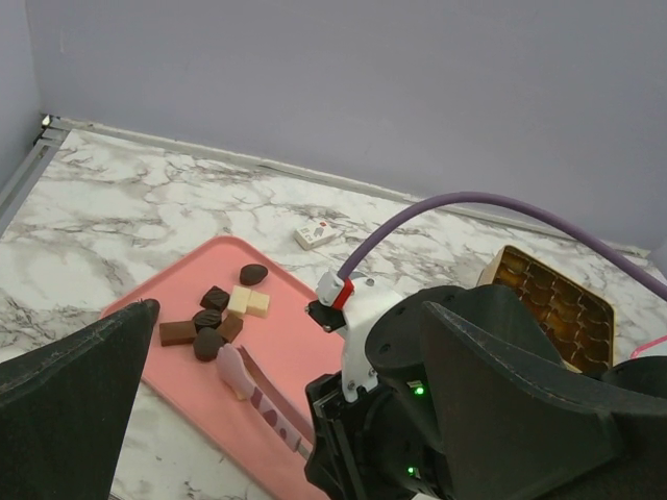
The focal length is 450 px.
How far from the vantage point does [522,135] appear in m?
0.772

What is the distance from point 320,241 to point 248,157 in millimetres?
208

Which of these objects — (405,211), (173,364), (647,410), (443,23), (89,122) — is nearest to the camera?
(647,410)

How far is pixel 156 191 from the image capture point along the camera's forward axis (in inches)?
24.23

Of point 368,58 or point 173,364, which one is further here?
point 368,58

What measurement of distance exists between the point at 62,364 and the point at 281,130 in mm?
677

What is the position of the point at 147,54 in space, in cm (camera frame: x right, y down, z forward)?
(-26.5, -27.8, 62.7)

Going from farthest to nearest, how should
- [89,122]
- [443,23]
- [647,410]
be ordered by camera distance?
[89,122] → [443,23] → [647,410]

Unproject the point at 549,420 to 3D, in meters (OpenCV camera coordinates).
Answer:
(0.035, 0.027, 0.074)

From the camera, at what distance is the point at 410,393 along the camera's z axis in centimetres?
20.2

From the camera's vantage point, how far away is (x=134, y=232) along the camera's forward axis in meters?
0.552

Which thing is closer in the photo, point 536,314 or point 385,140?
point 536,314

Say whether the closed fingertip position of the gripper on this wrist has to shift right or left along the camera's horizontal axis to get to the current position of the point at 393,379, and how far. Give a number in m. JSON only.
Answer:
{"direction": "right", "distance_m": 0.043}

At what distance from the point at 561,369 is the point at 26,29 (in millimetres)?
739

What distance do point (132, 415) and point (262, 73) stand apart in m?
0.493

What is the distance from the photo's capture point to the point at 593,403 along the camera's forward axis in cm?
7.0

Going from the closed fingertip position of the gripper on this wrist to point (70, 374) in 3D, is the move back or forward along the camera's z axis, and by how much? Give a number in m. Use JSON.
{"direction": "back", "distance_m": 0.055}

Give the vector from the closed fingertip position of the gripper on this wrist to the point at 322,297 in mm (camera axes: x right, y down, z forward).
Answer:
(10, 9, 131)

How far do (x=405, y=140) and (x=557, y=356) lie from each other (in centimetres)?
59.6

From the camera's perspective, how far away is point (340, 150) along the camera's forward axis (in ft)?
2.507

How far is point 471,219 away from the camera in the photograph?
840mm

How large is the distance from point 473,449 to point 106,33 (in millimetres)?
696

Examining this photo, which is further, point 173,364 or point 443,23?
point 443,23

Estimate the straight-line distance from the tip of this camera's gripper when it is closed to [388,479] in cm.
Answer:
18.7

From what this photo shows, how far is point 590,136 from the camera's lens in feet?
2.569

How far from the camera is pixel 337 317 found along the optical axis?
288 millimetres

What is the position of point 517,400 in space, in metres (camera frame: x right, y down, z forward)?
(0.034, 0.028, 0.084)
